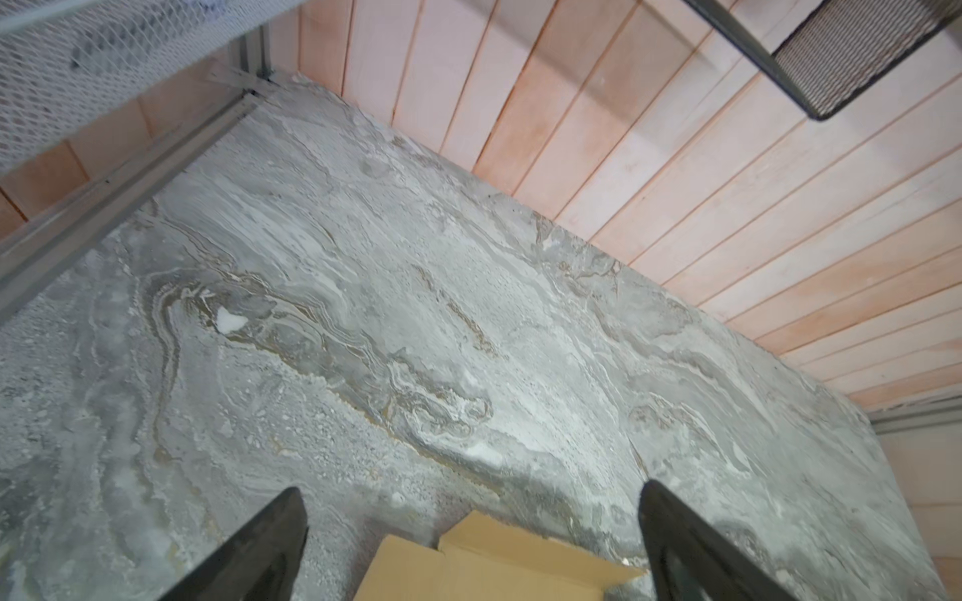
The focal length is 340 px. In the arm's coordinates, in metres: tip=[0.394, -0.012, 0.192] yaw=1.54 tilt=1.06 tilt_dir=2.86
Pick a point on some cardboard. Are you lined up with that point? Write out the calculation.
Cardboard: pixel (492, 560)
Where the gripper would land if lowered vertically: (362, 522)
Error right in the picture ≈ 0.097 m
Error up in the picture ≈ -0.024 m
Picture right, in the arm's axes = (cos(yaw), sin(yaw)) = (cos(1.54), sin(1.54)) = (0.031, 1.000)
Picture up, in the arm's axes = (-sin(yaw), cos(yaw)) = (-1.000, 0.031)
Move = error right * picture right + error up * picture up = 0.097 * (0.031, 1.000) + (-0.024) * (-1.000, 0.031) = (0.027, 0.096) m
Goal = tip + move = (0.394, -0.012) + (0.027, 0.096) = (0.421, 0.084) m
Length of the move = sqrt(0.027^2 + 0.096^2) = 0.100 m
Lined up (within 0.02 m)? 0.100 >= 0.02, so no
